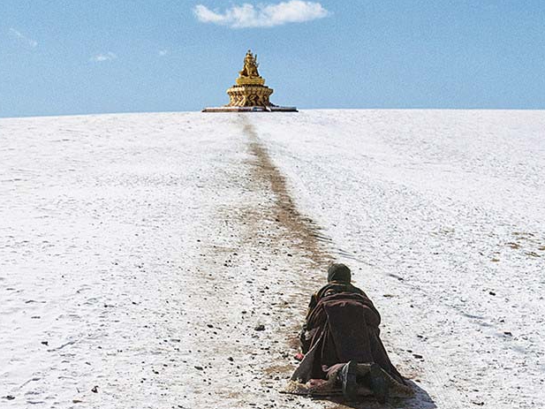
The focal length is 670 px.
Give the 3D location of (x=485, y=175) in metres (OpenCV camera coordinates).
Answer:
(7.81, -1.07, 25.35)

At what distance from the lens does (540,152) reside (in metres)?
31.3

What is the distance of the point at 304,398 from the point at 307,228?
7.77 metres

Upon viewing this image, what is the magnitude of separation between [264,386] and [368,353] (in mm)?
1199

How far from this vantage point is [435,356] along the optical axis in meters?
8.64

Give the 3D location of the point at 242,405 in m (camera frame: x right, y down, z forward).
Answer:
(-0.31, 2.09, 7.01)

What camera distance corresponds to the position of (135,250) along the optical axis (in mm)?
12175

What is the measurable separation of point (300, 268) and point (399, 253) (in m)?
2.78

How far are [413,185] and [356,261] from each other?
9993 millimetres

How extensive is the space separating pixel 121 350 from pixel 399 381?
3.27 m

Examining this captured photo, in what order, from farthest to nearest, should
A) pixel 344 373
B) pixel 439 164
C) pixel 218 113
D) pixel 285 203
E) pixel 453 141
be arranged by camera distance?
1. pixel 218 113
2. pixel 453 141
3. pixel 439 164
4. pixel 285 203
5. pixel 344 373

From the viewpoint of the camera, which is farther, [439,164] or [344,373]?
[439,164]

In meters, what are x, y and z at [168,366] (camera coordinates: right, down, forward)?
(-1.22, 1.89, 7.81)

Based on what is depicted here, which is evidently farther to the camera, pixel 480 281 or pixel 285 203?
pixel 285 203

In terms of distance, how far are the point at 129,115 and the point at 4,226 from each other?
30.7 meters

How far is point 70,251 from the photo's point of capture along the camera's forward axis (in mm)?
11801

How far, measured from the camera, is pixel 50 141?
93.2 feet

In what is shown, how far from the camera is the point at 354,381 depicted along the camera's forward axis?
23.3 ft

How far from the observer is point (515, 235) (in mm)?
16185

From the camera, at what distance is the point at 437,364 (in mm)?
8405

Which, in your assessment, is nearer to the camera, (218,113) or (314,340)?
(314,340)

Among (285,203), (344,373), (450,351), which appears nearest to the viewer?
(344,373)

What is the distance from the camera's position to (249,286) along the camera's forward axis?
35.1 ft
